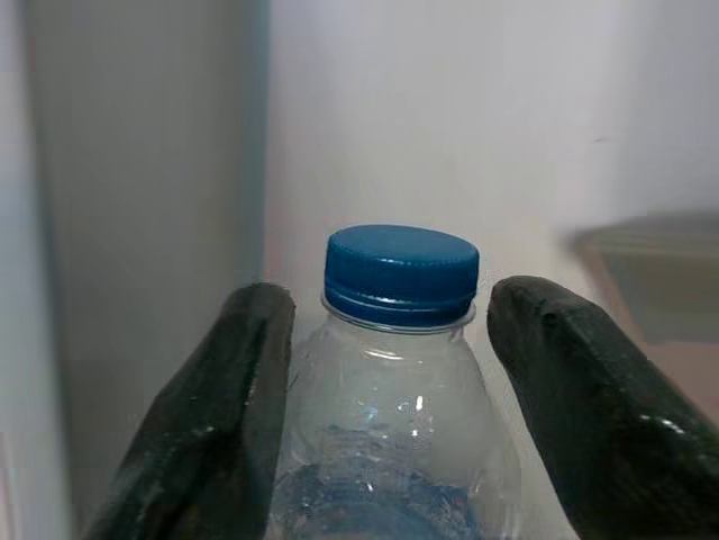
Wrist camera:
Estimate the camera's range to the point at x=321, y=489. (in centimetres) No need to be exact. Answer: 9 cm
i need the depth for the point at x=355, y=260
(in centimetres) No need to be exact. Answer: 8 cm
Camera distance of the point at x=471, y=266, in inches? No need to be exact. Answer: 3 in
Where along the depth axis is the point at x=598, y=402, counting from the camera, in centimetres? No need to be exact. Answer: 6 cm
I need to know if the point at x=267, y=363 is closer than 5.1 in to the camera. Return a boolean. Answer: true
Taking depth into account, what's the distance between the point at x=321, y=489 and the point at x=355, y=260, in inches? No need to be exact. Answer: 2 in
